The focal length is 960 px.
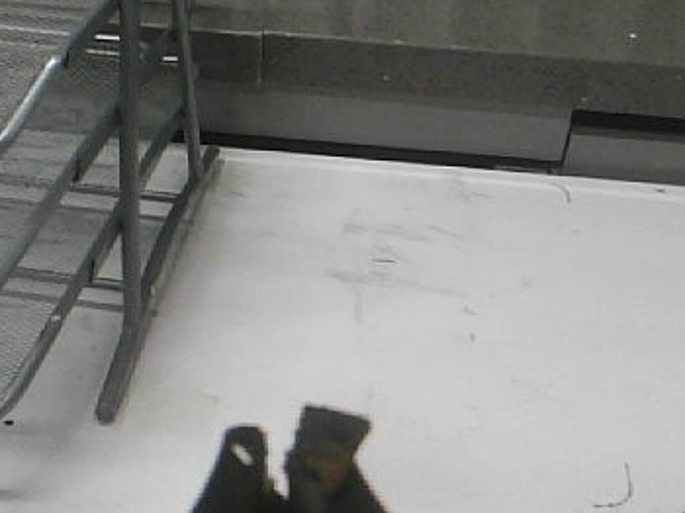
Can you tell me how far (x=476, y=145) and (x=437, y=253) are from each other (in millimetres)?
119

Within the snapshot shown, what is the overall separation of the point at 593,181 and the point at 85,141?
0.410 metres

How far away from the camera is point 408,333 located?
55.5 centimetres

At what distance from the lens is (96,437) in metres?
0.469

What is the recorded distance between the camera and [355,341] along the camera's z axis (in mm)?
545

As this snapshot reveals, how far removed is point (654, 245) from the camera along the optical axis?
646 millimetres

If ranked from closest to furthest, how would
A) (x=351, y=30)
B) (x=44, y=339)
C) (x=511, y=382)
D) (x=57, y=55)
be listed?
(x=57, y=55) < (x=44, y=339) < (x=511, y=382) < (x=351, y=30)

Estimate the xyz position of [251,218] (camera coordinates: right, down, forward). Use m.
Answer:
(-0.061, -0.026, 0.643)

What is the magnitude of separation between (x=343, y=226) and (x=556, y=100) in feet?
0.569

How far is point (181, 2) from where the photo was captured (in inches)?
21.38

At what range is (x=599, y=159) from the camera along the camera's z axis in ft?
2.321

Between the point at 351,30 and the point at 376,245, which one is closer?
the point at 376,245

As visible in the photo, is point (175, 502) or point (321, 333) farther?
point (321, 333)

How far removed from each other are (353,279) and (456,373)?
98mm

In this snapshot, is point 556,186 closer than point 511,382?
No

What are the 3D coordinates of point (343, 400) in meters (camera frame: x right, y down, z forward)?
(0.000, 0.075, 0.506)

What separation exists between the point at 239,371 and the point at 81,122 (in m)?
0.156

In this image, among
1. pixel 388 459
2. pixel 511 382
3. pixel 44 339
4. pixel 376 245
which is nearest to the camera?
pixel 44 339

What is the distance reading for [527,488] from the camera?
465 mm

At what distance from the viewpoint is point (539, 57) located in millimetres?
659

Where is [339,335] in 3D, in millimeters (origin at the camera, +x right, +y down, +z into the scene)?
(-2, 45, 549)

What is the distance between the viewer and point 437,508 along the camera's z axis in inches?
17.75

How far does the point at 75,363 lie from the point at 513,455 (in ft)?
0.761
